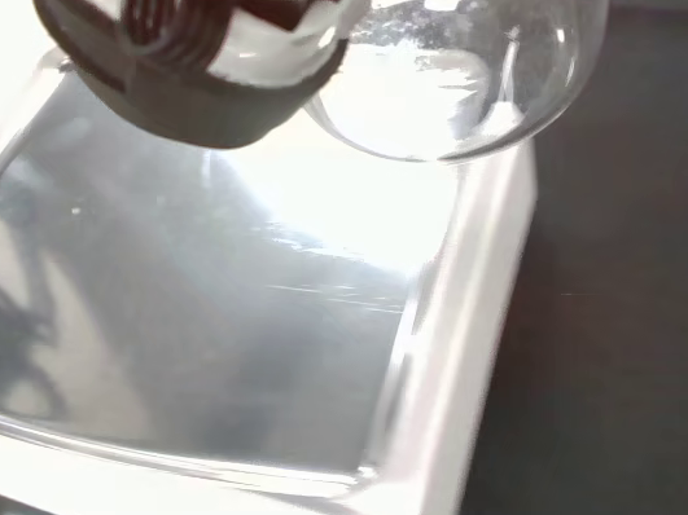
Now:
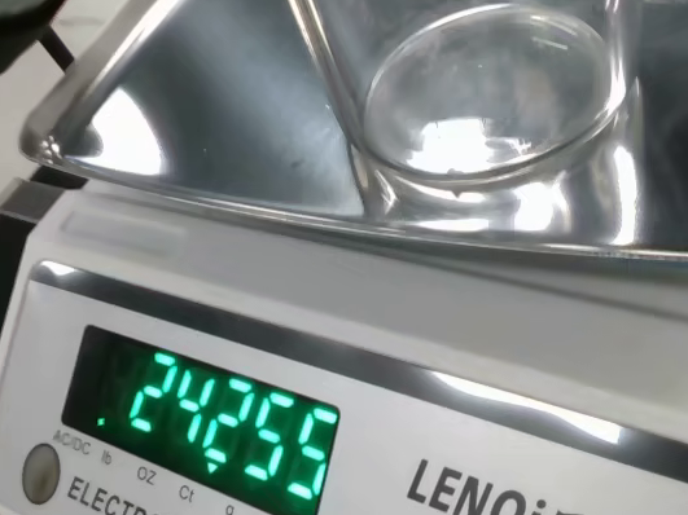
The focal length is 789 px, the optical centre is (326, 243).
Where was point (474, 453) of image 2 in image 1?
out of view
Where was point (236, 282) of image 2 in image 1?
[4, 469]
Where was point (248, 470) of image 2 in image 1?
out of view
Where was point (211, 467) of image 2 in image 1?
out of view
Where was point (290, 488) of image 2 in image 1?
out of view
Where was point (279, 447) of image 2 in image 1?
out of view
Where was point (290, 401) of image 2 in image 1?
out of view
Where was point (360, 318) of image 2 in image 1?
[96, 502]
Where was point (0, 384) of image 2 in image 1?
out of view
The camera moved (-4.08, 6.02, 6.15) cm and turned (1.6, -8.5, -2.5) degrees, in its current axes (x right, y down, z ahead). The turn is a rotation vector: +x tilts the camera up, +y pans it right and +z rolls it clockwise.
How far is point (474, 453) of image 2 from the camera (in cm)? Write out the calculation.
Same point in image 1: out of view, so can't triangulate
Depth by eye ≈ 14.7 cm
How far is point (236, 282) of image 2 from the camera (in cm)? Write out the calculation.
Same point in image 1: (4, 469)
Lens distortion: small
With the camera's turn undone = (4, 469) rotated by (-1.6, 8.5, 2.5) degrees = (122, 470)
Parallax in y = 470 - 282 = 188 px
Pixels from centre = 470 - 243 = 227 px
Depth = (focal length * move down - pixels from centre * move ahead) / parallax = (789 * 6.02 - 227 * 6.15) / 188 = (4749.78 - 1396.05) / 188 = 3353.73 / 188 = 17.8 cm
